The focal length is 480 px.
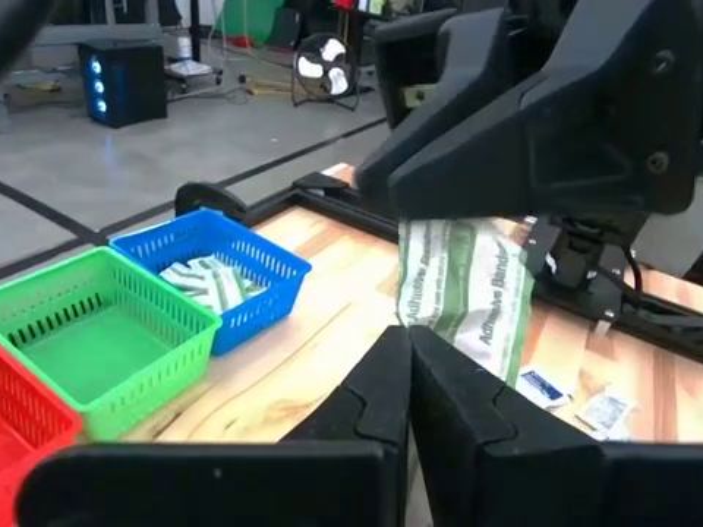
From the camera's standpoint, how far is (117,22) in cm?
337.3

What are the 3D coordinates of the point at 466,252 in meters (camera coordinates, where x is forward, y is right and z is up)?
(0.120, 0.029, 0.003)

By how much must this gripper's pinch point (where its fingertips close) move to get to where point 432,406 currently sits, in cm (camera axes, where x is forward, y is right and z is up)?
(-2.9, 0.0, -0.4)

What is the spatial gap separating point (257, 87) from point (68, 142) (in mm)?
2001

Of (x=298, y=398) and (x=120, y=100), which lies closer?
(x=298, y=398)

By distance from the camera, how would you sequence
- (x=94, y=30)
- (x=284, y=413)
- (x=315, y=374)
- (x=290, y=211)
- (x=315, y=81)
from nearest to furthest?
(x=284, y=413) < (x=315, y=374) < (x=290, y=211) < (x=94, y=30) < (x=315, y=81)

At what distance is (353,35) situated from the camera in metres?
4.477

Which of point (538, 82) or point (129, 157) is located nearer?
point (538, 82)

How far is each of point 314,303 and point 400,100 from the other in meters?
0.306

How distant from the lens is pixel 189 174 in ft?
9.089

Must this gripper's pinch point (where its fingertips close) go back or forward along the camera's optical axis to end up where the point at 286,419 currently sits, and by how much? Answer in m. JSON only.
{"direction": "forward", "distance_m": 0.250}

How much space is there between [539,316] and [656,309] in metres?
0.139

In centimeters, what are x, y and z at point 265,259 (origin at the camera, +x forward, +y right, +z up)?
(46.8, -8.3, 0.3)

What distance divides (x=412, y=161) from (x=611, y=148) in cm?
6.0

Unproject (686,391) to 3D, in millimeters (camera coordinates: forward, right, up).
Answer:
(435, 318, -122)

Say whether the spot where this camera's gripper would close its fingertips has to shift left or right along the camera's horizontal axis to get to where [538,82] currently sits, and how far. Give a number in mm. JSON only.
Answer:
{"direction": "right", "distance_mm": 33}

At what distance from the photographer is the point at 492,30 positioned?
0.463ft

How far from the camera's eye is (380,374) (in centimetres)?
7.8

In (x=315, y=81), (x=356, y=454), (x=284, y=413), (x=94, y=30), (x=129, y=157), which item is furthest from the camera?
(x=315, y=81)

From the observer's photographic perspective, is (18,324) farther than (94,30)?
No

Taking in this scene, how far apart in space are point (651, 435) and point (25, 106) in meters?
4.110

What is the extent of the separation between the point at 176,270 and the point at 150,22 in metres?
3.760

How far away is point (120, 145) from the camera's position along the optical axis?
118.87 inches

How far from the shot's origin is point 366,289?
1.695 feet

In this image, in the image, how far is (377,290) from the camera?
51.6cm

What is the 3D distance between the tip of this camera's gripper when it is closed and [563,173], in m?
0.063

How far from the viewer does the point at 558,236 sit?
520 millimetres
